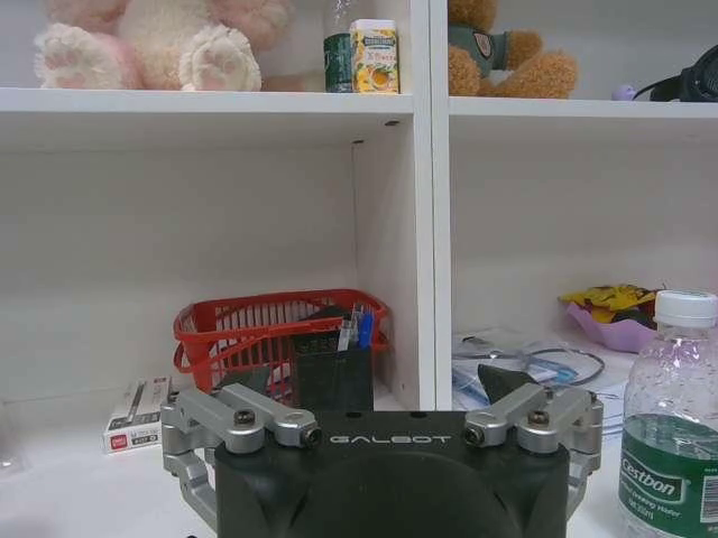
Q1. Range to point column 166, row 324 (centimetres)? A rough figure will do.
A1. Maybe 62 centimetres.

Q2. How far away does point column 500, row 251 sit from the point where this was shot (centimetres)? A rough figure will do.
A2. Looks like 75 centimetres.

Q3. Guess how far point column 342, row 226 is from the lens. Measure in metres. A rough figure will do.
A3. Depth: 0.67 metres.

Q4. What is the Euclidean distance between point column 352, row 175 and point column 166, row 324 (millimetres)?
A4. Estimated: 347 millimetres.

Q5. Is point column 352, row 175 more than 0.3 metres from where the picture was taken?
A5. Yes

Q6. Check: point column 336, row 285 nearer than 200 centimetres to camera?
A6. Yes

